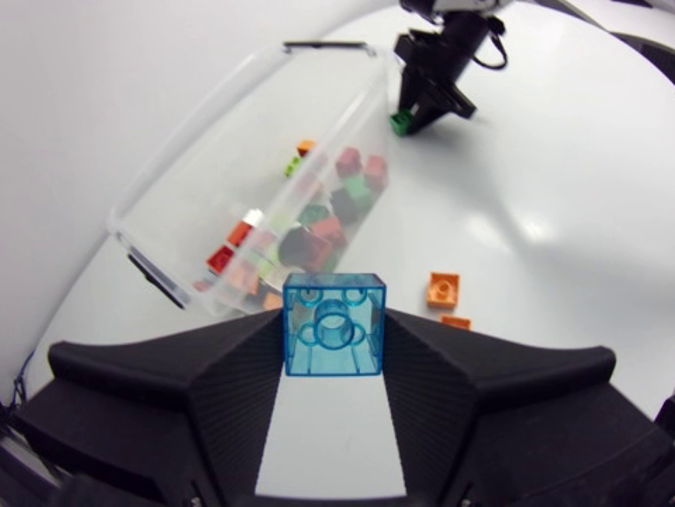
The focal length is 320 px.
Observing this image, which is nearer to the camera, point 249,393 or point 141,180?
point 249,393

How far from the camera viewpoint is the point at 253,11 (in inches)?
19.64

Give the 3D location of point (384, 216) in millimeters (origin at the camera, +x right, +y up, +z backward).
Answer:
(57, 45, -382)

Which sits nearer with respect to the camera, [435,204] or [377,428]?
[377,428]

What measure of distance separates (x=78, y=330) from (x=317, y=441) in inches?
19.08

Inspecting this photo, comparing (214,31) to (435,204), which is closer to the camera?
(435,204)

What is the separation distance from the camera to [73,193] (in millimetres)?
429

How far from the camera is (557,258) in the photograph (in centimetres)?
29.9

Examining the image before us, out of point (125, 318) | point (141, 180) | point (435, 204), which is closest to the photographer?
point (141, 180)

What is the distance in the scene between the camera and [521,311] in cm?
28.9

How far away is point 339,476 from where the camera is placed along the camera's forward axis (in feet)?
0.865

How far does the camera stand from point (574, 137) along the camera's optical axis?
0.356 metres

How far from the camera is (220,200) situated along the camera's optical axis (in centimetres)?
35.7

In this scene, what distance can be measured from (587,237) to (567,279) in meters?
0.066

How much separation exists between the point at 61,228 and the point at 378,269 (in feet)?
1.897

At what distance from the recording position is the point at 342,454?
0.275 m

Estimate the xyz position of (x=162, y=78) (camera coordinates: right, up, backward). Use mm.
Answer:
(-320, 313, -452)

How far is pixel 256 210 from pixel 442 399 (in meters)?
0.382

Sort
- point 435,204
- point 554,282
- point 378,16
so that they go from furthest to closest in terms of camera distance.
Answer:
1. point 378,16
2. point 435,204
3. point 554,282

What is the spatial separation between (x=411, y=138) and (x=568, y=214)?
242 millimetres

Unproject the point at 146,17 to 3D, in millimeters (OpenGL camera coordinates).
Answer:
(-325, 393, -357)

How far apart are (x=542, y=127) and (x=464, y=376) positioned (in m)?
0.483

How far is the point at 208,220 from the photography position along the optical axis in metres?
0.352
